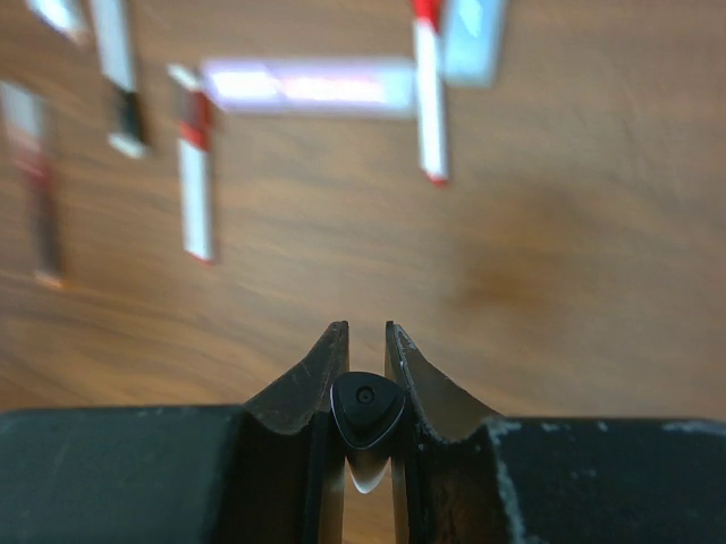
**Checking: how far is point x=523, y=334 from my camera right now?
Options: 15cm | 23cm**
23cm

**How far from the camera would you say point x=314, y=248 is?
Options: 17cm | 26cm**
26cm

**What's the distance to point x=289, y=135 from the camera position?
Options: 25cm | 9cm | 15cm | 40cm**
25cm

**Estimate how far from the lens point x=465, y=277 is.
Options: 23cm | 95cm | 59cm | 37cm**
23cm

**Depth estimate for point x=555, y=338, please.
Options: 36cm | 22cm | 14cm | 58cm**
22cm

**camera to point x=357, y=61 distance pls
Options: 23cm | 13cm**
23cm

